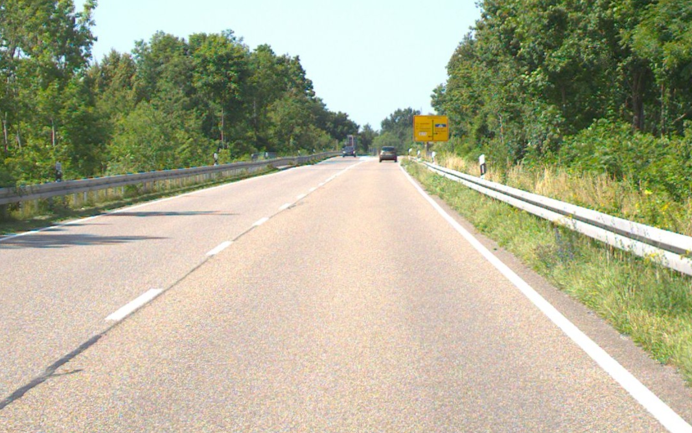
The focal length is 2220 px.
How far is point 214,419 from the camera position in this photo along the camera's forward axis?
12175 mm

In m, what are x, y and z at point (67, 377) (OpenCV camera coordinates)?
(-1.79, 1.03, 14.35)

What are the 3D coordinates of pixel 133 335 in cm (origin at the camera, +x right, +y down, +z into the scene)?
(-166, 92, 1744)

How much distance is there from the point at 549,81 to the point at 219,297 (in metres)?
52.1

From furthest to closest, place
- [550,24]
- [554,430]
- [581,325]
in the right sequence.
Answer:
[550,24], [581,325], [554,430]

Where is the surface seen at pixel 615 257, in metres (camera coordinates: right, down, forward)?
(2.82, 0.42, 23.19)

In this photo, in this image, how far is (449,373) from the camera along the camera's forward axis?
14.6 metres

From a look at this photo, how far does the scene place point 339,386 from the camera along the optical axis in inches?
548

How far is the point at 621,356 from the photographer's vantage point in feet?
51.3

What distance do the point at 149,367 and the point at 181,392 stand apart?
150cm

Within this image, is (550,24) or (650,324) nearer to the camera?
(650,324)

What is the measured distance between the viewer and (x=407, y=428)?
11860mm

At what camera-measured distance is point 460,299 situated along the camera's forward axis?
21.5 meters

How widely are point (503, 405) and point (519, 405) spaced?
93 millimetres

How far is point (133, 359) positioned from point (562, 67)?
2271 inches

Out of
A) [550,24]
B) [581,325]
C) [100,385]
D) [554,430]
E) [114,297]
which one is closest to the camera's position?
[554,430]

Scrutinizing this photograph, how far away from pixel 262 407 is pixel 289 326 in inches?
223

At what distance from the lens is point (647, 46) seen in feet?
209

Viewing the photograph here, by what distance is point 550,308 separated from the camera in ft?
67.1

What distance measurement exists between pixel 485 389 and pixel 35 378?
2.94 meters

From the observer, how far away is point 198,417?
12.3m

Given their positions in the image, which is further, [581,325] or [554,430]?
[581,325]

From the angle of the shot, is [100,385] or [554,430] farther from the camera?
[100,385]
